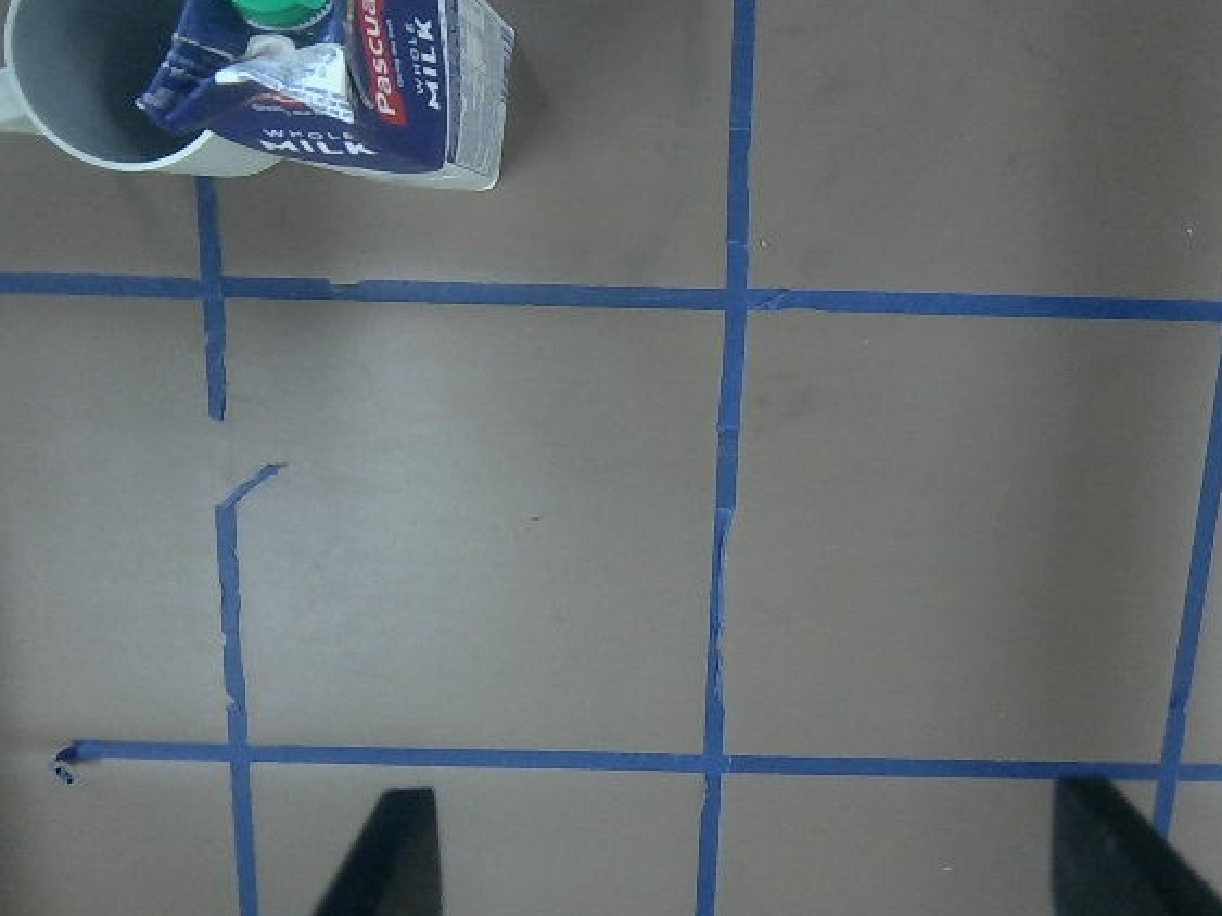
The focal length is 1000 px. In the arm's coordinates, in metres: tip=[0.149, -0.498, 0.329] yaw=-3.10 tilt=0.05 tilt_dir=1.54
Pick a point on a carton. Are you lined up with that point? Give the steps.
Carton: at (359, 61)
Going straight down, the gripper lands at: (693, 462)
Offset right in the picture ≈ -0.094 m
Offset up in the picture ≈ 0.146 m
Picture right, in the arm's axes = (cos(yaw), sin(yaw)) = (cos(-3.10), sin(-3.10)) = (-0.999, -0.042)
Picture up, in the arm's axes = (-sin(yaw), cos(yaw)) = (0.042, -0.999)
Move = offset right × picture right + offset up × picture up = -0.094 × (-0.999, -0.042) + 0.146 × (0.042, -0.999) = (0.100, -0.142) m
New position = tip + move = (0.149, -0.498) + (0.100, -0.142) = (0.249, -0.640) m
Length of the move = √(0.100² + (-0.142)²) = 0.174 m
Lined up (within 0.02 m)? 0.174 ≥ 0.02, so no
